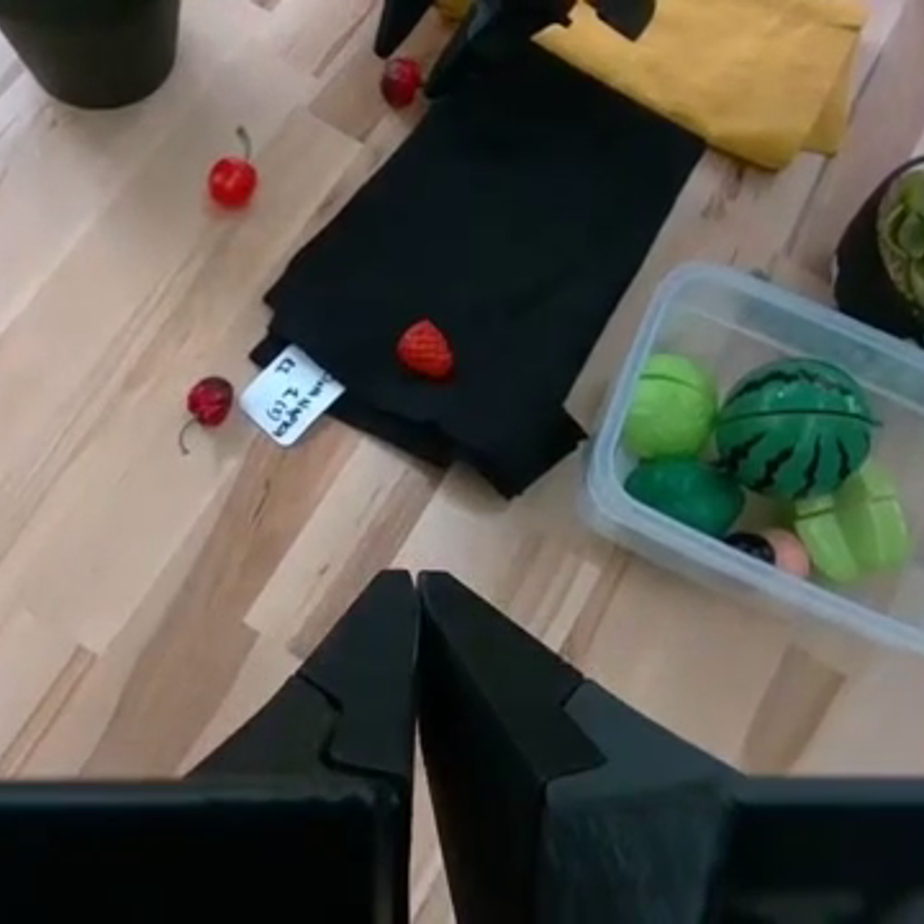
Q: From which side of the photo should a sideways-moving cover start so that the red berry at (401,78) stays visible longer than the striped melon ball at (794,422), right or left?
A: right
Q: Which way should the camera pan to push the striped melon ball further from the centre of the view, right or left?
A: left
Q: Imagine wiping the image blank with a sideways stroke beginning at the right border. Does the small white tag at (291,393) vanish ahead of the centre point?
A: no
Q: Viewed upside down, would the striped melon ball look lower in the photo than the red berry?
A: no
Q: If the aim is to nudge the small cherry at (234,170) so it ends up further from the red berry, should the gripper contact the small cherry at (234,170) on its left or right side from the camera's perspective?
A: right
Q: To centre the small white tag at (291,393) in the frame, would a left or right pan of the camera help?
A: left
